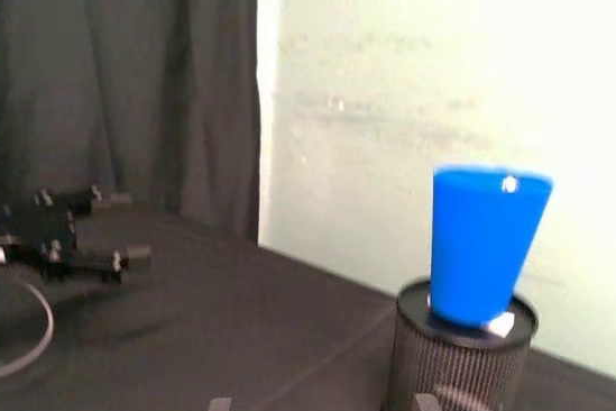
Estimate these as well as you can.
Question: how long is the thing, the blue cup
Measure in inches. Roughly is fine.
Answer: 4 in

